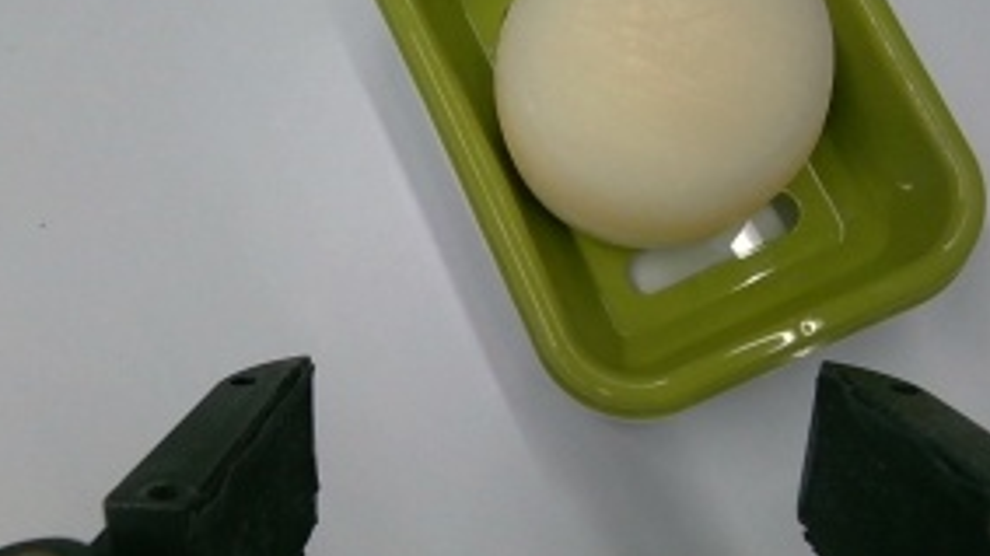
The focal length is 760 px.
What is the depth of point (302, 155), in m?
0.194
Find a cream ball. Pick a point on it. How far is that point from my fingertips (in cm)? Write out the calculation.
Where the fingertips would meet: at (545, 393), depth ≈ 11.2 cm
Cream ball: at (662, 78), depth ≈ 14.2 cm
Forward = object depth - fingertip depth = 14.2 - 11.2 = 3.0 cm
Right of the fingertips ≈ 2.4 cm
Down from the fingertips ≈ -5.7 cm
Distance = sqrt(forward^2 + right^2 + down^2) = sqrt(3.0^2 + 2.4^2 + (-5.7)^2) = 6.9 cm
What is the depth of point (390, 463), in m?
0.183
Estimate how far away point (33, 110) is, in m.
0.204
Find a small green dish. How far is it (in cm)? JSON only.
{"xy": [879, 229], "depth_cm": 16.6}
